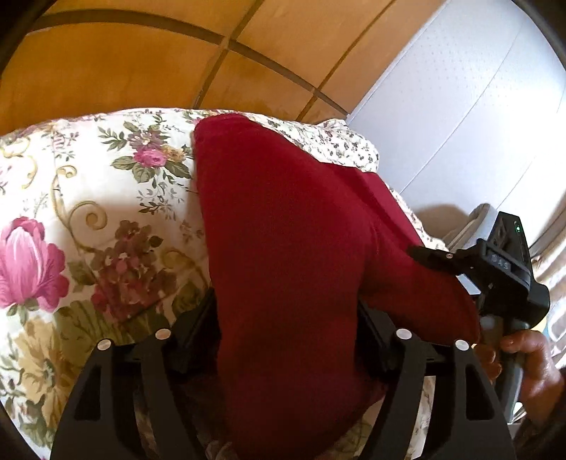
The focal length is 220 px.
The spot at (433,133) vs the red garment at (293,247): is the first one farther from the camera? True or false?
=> True.
